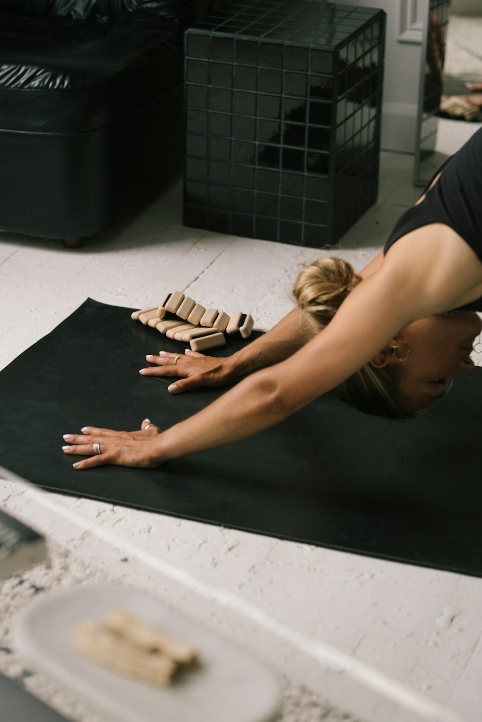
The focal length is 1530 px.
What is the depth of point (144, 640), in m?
1.074
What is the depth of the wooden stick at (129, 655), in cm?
103.7
